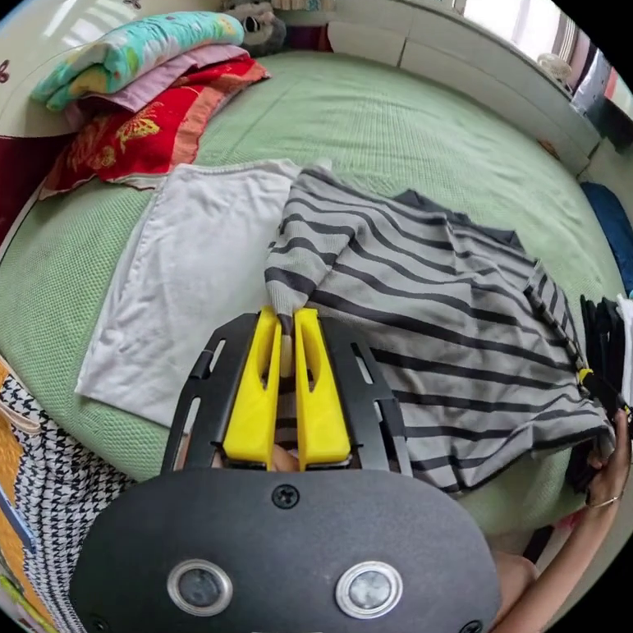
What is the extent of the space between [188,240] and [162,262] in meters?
0.049

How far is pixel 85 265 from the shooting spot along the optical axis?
0.268 metres

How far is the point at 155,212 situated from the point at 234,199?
0.419 ft

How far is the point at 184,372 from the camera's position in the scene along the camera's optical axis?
24.3 centimetres

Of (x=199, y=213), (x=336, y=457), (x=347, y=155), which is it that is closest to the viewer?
(x=336, y=457)

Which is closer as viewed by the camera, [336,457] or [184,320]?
[336,457]

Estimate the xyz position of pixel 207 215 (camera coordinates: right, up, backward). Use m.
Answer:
(-0.163, 0.156, -0.308)

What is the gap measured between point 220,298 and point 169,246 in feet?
0.404

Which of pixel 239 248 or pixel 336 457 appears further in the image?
pixel 239 248

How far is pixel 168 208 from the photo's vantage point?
294mm

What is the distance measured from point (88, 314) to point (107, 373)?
0.115 m

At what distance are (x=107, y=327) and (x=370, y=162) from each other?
0.518 m

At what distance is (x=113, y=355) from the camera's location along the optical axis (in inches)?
9.07

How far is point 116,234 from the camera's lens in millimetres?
296

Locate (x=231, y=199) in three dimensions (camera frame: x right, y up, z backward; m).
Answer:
(-0.131, 0.188, -0.323)

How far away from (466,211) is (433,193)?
0.075 metres

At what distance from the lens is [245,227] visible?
0.990 ft

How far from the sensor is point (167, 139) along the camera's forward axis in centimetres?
32.7

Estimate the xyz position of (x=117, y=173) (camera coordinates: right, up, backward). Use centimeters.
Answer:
(-42.2, 32.1, -32.4)

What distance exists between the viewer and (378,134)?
1.411ft

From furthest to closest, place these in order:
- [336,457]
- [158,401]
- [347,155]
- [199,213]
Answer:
1. [347,155]
2. [199,213]
3. [158,401]
4. [336,457]

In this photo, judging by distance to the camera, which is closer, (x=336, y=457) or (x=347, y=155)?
(x=336, y=457)

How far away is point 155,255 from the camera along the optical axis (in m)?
0.273
